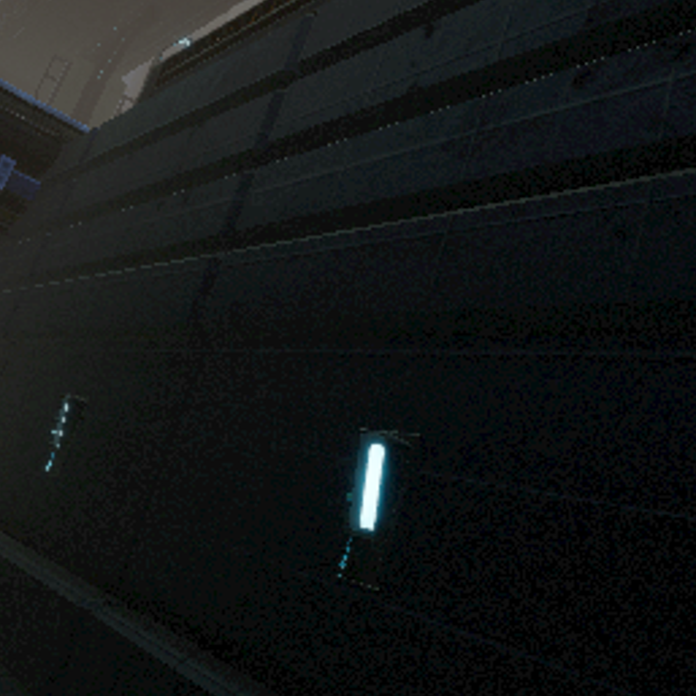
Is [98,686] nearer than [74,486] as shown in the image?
Yes

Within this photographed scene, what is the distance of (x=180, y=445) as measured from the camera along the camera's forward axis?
25.3 ft

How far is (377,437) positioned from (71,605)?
3653mm

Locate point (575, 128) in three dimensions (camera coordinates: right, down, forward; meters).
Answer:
(1.34, -1.30, 4.93)

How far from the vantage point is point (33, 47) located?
37.5 metres

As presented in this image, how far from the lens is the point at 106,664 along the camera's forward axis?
268 inches

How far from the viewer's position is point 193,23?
32.3 metres

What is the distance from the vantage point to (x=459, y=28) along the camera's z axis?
6.33m

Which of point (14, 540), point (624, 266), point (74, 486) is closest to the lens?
point (624, 266)

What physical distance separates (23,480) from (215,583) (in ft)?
15.7

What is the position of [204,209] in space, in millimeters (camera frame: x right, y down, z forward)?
(-1461, -1443, 8802)

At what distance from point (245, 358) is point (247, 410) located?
21.4 inches

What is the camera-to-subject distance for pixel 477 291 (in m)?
5.08

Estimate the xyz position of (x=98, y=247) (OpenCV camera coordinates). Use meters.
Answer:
(-3.14, -1.31, 10.98)

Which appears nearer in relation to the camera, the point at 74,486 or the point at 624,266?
the point at 624,266

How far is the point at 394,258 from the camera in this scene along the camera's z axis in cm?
587

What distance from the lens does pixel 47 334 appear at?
37.1ft

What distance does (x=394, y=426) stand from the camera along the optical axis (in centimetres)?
557

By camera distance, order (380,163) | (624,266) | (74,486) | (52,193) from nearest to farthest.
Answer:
(624,266) < (380,163) < (74,486) < (52,193)

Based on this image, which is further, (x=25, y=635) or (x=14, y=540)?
(x=14, y=540)

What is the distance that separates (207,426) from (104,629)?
1.70 metres

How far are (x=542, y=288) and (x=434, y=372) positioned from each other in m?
1.05

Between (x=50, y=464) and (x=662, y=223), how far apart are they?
7.68 meters
